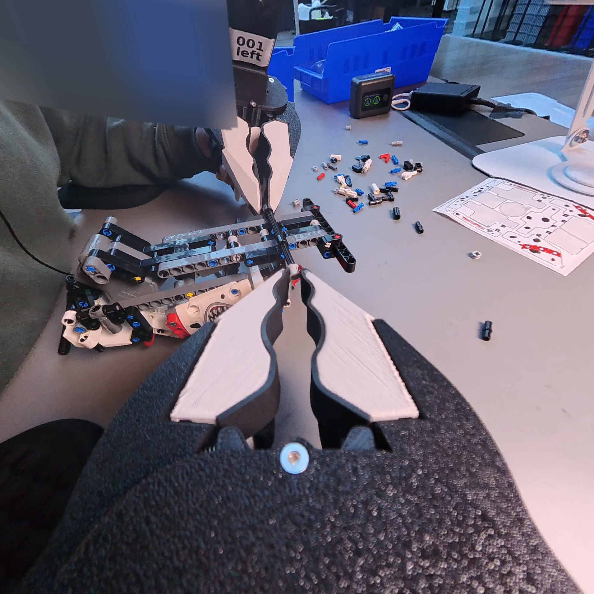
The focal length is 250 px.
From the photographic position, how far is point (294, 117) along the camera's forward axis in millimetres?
247

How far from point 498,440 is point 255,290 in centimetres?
16.5

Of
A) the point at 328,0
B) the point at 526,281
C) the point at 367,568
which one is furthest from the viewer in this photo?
the point at 328,0

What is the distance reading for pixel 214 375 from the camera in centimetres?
7.4

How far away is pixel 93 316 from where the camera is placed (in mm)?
158

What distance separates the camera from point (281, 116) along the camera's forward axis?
0.244m

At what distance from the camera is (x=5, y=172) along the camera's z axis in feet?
0.741

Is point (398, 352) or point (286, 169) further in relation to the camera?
point (286, 169)

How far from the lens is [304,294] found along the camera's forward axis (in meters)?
0.130

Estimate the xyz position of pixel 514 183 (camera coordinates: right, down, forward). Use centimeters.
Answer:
(25.6, -13.4, 29.6)

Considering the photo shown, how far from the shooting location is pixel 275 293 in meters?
0.113

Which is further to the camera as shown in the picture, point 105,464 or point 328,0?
point 328,0

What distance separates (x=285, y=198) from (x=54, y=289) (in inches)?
11.22

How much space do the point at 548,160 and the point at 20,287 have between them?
2.007ft

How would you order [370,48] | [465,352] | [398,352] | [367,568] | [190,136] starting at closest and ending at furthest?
[367,568] < [398,352] < [465,352] < [190,136] < [370,48]

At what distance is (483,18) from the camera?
402.6cm

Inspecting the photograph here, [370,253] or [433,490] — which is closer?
[433,490]

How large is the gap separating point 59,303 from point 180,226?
153 millimetres

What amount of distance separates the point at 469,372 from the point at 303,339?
11.9 cm

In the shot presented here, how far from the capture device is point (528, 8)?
11.176ft

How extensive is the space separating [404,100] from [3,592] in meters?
0.753

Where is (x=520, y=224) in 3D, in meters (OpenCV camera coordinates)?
(0.227, -0.074, 0.255)

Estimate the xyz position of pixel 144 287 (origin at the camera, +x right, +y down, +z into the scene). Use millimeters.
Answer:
(-103, -7, 169)
